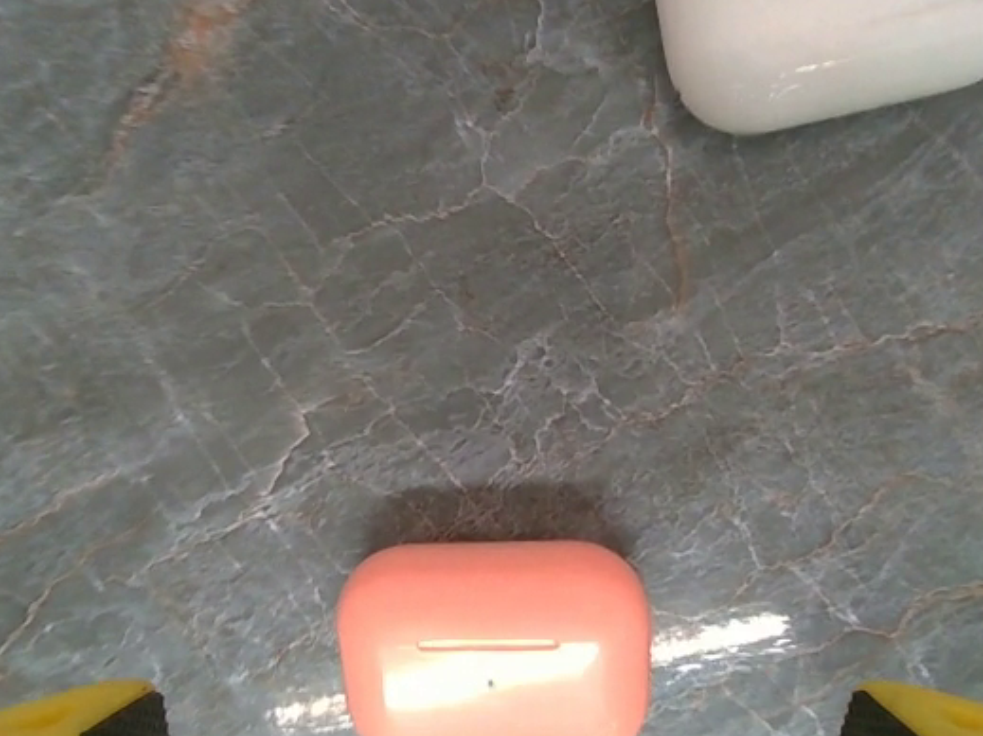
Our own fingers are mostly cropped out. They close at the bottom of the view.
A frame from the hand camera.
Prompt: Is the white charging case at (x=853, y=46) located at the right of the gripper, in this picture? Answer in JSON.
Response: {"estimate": true}

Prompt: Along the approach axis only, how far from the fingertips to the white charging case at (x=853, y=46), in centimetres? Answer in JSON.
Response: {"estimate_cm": 5.9}

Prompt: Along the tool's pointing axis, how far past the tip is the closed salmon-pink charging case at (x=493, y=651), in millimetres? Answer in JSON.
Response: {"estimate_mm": 34}

